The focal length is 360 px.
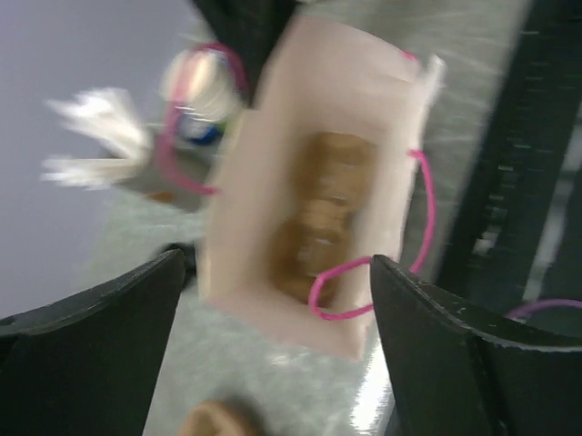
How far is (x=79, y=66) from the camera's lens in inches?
27.35

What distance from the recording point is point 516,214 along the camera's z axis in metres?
0.405

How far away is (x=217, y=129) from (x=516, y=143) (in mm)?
467

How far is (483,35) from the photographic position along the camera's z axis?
0.485m

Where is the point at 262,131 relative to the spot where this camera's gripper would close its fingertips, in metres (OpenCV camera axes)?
(-0.016, -0.089, 0.137)

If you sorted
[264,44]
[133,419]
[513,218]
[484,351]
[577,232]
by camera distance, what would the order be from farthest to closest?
1. [513,218]
2. [577,232]
3. [264,44]
4. [133,419]
5. [484,351]

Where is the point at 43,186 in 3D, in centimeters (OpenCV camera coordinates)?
(-48.8, -6.7, 69.8)

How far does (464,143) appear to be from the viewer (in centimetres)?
45.8

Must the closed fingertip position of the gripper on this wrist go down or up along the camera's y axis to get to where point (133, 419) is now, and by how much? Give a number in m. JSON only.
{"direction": "down", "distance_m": 0.042}

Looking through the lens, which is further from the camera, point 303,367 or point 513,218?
point 303,367

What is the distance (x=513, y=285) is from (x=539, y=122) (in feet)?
0.652

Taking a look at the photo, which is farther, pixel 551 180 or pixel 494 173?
pixel 494 173

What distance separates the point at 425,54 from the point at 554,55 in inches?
6.25

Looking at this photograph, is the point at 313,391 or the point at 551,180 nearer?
the point at 551,180

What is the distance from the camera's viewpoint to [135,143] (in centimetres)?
56.5

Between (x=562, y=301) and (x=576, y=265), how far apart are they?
1.56 inches

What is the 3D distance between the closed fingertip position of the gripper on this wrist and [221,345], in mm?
454

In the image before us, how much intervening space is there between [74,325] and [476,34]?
23.09 inches

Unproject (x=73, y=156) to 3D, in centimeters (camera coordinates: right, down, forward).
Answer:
(-44.8, -13.2, 72.9)

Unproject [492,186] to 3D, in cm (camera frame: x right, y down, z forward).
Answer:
(24.5, -4.1, 42.8)

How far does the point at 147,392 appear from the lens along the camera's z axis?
0.384ft

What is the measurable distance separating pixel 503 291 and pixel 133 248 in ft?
2.135

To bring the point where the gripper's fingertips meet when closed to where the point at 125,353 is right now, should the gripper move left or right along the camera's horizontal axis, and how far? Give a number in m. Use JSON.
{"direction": "left", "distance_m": 0.041}

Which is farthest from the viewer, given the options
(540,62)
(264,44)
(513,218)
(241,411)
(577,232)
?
(241,411)

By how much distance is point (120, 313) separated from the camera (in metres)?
0.097

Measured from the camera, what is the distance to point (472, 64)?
18.95 inches

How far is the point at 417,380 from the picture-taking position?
0.096 m
